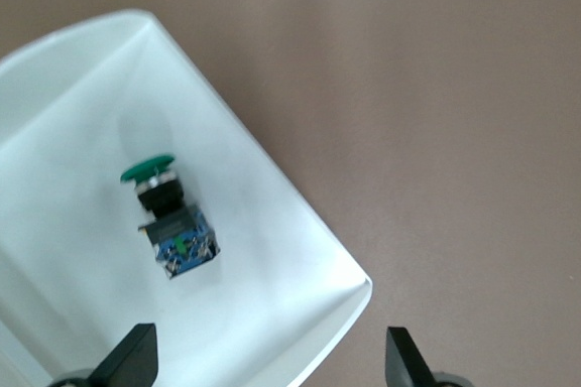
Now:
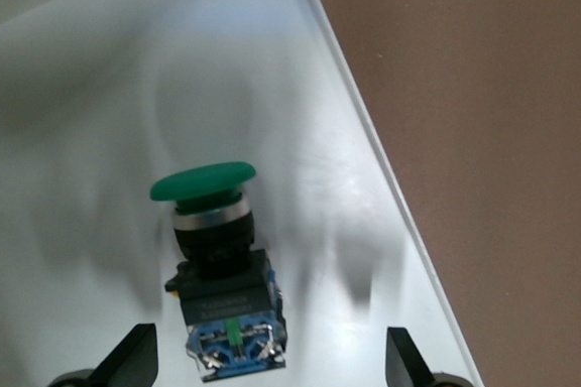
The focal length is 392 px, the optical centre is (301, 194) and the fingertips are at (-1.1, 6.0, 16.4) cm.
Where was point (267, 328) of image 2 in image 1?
[197, 239]
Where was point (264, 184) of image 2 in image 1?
[188, 168]
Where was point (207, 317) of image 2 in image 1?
[162, 238]
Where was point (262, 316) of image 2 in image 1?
[193, 231]
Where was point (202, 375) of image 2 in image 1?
[169, 276]
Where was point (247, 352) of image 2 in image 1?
[190, 255]
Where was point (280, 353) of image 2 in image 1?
[209, 253]
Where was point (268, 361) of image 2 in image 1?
[203, 258]
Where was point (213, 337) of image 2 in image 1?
[169, 251]
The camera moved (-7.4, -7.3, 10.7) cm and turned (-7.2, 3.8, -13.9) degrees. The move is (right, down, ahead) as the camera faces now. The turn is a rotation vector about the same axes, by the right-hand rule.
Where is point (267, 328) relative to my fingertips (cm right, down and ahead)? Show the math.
In image 1: (197, 239)
Lens distortion: small
With the camera's turn undone = (197, 239) rotated by (7.2, -3.8, 13.9) degrees = (167, 161)
Shift in y = 161 − 328 = -167 px
Pixels from centre = 161 − 194 = -33 px
Depth = (focal length × move down − pixels from centre × move ahead) ÷ shift = (392 × (-7.3) − (-33) × 10.7) ÷ (-167) = (-2861.6 − (-353.1)) ÷ (-167) = -2508.5 ÷ (-167) = 15.0 cm
Right of the camera = (x − centre x) × depth ÷ focal length = (267 − 301) × 15.0 ÷ 392 = -1.3 cm
Down from the camera = (y − centre y) × depth ÷ focal length = (328 − 194) × 15.0 ÷ 392 = 5.1 cm
Offset = (right, down, depth) − fingertips = (-1.3, 5.1, 15.0) − (-1.1, 6.0, 16.4) = (-0.2, -0.9, -1.4) cm
If I closed now, would that point be between the fingertips? yes
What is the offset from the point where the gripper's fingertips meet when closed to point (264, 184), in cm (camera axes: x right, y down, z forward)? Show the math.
In image 1: (188, 168)
Lens distortion: small
With the camera's turn undone = (188, 168) rotated by (7.2, -3.8, 13.9) degrees = (173, 86)
Shift in y = 86 − 184 = -98 px
Pixels from centre = 86 − 194 = -108 px
Depth = (focal length × move down − pixels from centre × move ahead) ÷ shift = (392 × (-7.3) − (-108) × 10.7) ÷ (-98) = (-2861.6 − (-1155.6)) ÷ (-98) = -1706 ÷ (-98) = 17.4 cm
Right of the camera = (x − centre x) × depth ÷ focal length = (264 − 301) × 17.4 ÷ 392 = -1.6 cm
Down from the camera = (y − centre y) × depth ÷ focal length = (184 − 194) × 17.4 ÷ 392 = -0.4 cm
Offset = (right, down, depth) − fingertips = (-1.6, -0.4, 17.4) − (-1.1, 6.0, 16.4) = (-0.5, -6.4, 1.0) cm
If I closed now, would that point be between the fingertips? no
